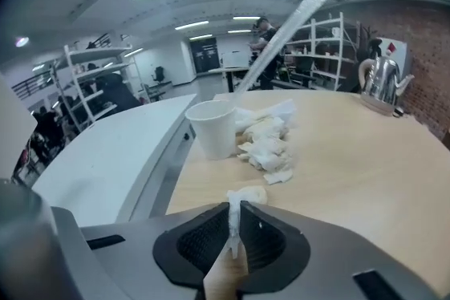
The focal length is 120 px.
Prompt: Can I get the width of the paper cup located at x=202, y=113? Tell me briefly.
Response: 55 millimeters, roughly.

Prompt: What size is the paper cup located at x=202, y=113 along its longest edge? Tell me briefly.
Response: 89 millimeters end to end.

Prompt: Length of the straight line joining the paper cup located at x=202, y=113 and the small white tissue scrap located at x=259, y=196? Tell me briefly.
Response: ~141 millimeters

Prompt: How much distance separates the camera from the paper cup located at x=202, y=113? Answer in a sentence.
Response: That's 182 millimeters.

